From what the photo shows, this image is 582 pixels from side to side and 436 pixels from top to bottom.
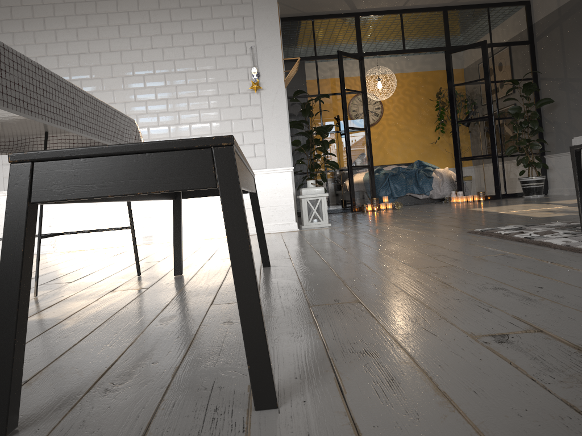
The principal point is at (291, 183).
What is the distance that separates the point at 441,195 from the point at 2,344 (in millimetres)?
7651

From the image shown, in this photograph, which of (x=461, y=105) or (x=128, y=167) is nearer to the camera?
(x=128, y=167)

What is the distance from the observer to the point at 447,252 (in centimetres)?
242

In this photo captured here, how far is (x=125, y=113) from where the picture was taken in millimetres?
4621

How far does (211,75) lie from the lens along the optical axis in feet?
15.3

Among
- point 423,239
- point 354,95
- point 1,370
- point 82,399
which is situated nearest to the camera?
point 1,370

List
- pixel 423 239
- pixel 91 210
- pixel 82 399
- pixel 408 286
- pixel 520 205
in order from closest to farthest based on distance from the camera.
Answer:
pixel 82 399 → pixel 408 286 → pixel 423 239 → pixel 91 210 → pixel 520 205

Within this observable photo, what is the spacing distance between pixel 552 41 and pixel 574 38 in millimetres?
514

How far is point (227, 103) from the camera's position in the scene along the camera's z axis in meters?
4.66

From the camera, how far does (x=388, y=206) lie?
716 cm

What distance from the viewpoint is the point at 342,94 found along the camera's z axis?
7.09 meters

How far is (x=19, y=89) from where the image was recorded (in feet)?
4.32

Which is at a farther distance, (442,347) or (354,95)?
(354,95)

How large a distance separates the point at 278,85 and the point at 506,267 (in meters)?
3.20

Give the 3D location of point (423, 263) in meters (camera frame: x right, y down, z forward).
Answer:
(0.57, 0.34, 2.15)

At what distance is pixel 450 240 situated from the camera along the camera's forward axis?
2.90 meters

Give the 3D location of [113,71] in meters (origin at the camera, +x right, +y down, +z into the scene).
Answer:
(-1.63, -1.03, 4.62)

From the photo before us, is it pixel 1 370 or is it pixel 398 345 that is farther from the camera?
pixel 398 345

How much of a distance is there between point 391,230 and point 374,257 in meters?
1.48

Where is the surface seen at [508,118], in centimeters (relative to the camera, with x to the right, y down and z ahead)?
(332, -100, 767)

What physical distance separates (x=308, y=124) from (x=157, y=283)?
4968mm

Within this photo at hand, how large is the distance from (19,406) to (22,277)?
212 millimetres

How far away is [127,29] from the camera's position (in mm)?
4635
